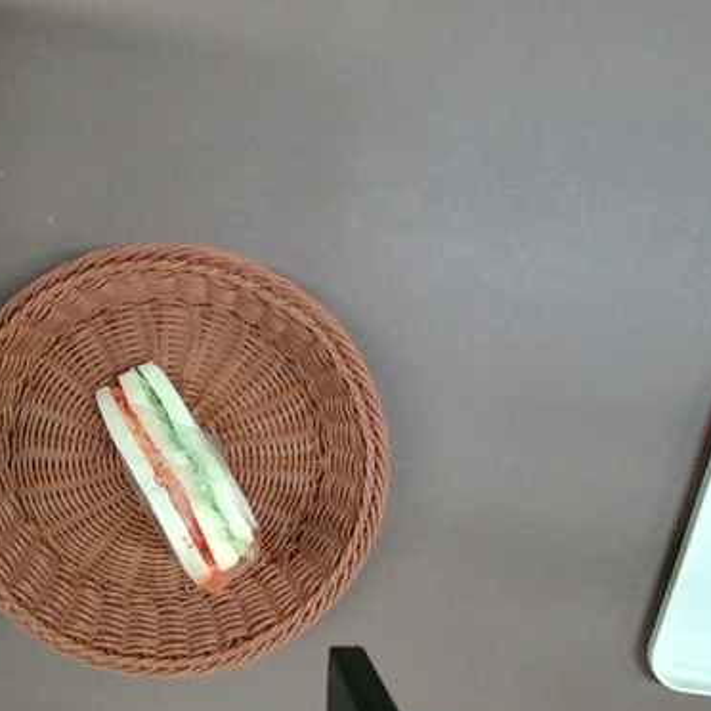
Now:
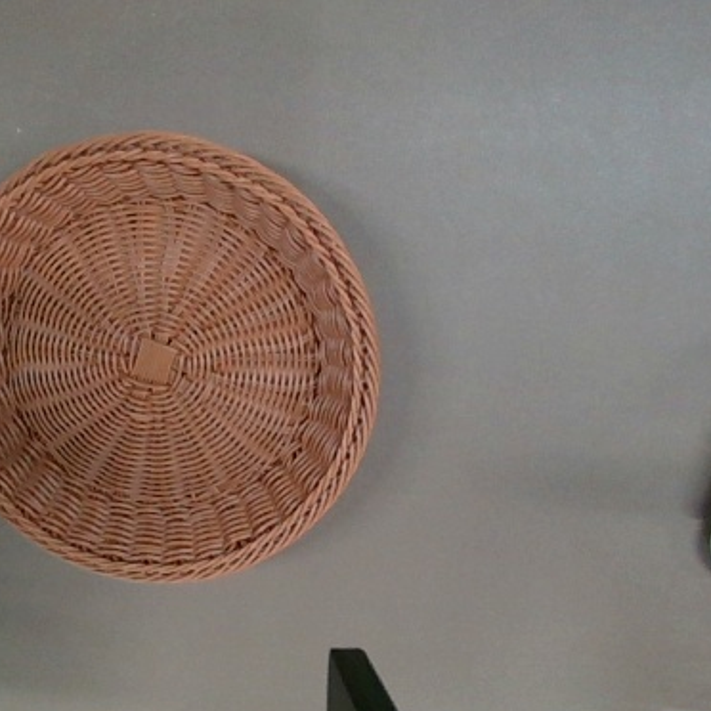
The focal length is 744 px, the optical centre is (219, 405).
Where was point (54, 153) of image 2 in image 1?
[100, 255]
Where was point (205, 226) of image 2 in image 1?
[228, 333]
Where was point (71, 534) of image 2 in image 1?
[65, 624]
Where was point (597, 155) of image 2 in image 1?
[579, 305]
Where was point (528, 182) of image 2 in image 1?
[520, 322]
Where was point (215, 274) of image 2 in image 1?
[233, 379]
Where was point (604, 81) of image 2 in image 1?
[590, 243]
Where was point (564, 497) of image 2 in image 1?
[527, 605]
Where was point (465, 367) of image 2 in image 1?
[451, 482]
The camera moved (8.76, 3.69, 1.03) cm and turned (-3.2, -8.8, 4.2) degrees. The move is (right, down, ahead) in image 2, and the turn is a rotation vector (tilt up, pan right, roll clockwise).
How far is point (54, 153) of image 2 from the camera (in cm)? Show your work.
In image 1: (100, 255)
Lens distortion: small
With the camera's turn undone = (100, 255) rotated by (3.2, 8.8, -4.2) degrees = (202, 219)
Disparity in x = 202 - 54 = 148 px
Pixels from centre = 202 - 219 = -17 px
Depth = (focal length × move right - pixels from centre × move ahead) / disparity = (744 × 8.76 - (-17) × 1.03) / 148 = (6517.44 - (-17.51)) / 148 = 6534.95 / 148 = 44.2 cm
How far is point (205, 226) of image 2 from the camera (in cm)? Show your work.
In image 1: (228, 333)
Lens distortion: small
With the camera's turn undone = (228, 333) rotated by (3.2, 8.8, -4.2) degrees = (337, 285)
Disparity in x = 337 - 205 = 132 px
Pixels from centre = 337 - 219 = 118 px
Depth = (focal length × move right - pixels from centre × move ahead) / disparity = (744 × 8.76 - 118 × 1.03) / 132 = (6517.44 - 121.54) / 132 = 6395.9 / 132 = 48.5 cm
